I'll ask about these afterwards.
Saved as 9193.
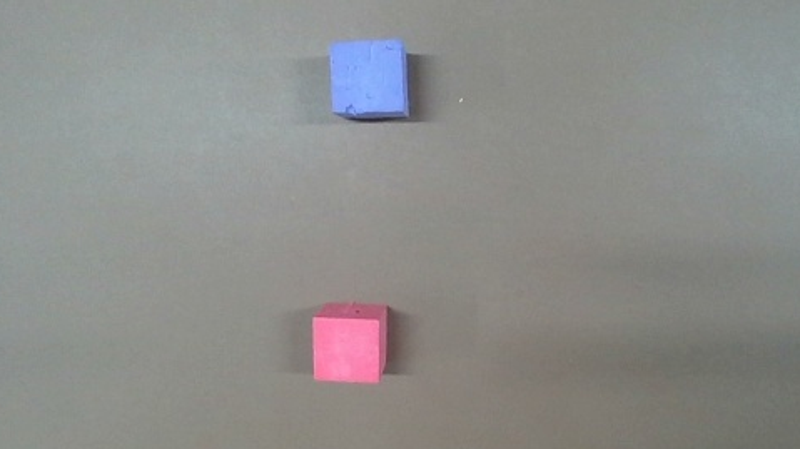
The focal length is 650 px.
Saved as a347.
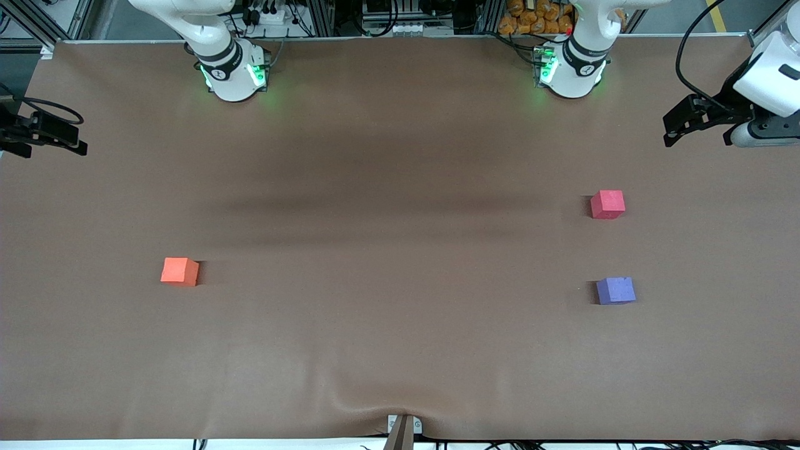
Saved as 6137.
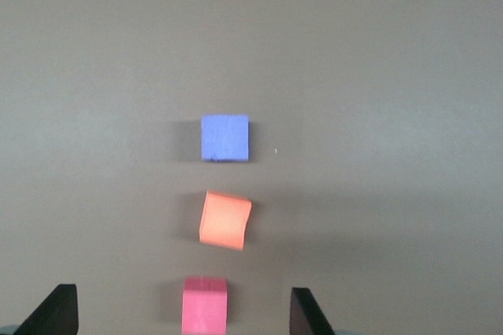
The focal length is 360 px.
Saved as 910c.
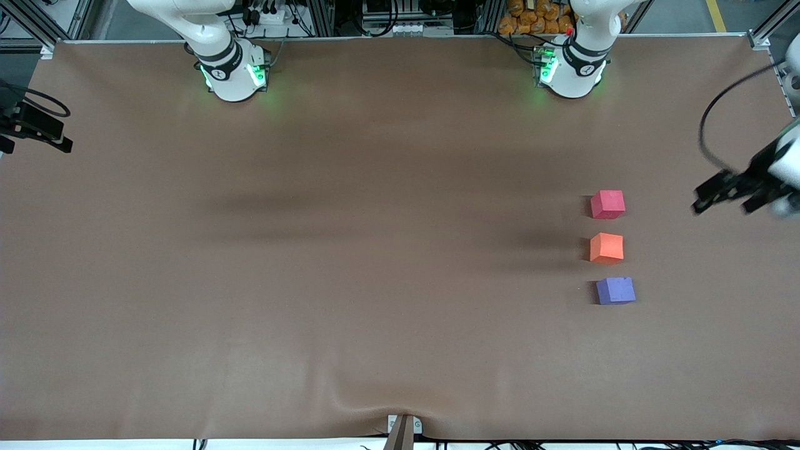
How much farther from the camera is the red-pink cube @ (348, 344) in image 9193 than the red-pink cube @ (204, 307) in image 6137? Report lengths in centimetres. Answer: 9.5
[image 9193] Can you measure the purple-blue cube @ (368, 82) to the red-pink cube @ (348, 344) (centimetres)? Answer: 22.9
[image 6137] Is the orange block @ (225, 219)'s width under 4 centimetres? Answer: No
